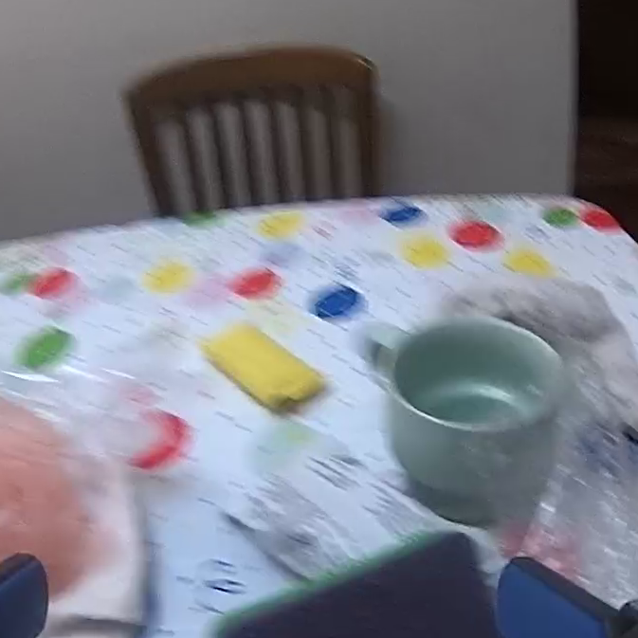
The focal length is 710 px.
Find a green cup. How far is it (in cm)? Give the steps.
Position in the image: (473, 387)
Endpoints: (463, 317), (484, 525)
Apparent size = √((484 − 463)² + (525 − 317)²) = 209 px
Physical size ≈ 10.8 cm
Distance from the camera = focal length × physical size ÷ apparent size = 710 × 10.8 ÷ 209 = 36.7 cm
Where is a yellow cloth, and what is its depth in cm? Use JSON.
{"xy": [242, 353], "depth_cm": 46.6}
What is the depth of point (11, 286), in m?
0.622
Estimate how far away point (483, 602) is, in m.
0.260
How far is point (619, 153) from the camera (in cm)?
245.4
